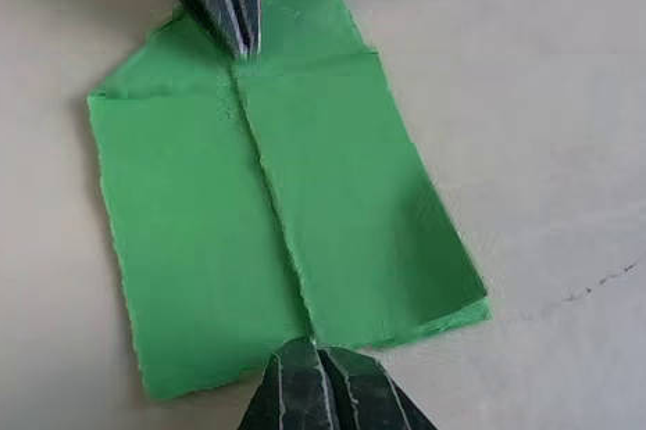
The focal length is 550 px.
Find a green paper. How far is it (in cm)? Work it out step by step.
Pixel: (278, 215)
Edges: (106, 207), (407, 137)
Apparent size = √((407 − 106)² + (207 − 137)²) = 309 px
True size ≈ 7.0 cm
Depth = focal length × true size / apparent size = 550 × 7.0 / 309 = 12.5 cm
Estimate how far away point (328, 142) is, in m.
0.125
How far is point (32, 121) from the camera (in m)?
0.125
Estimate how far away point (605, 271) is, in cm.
11.0
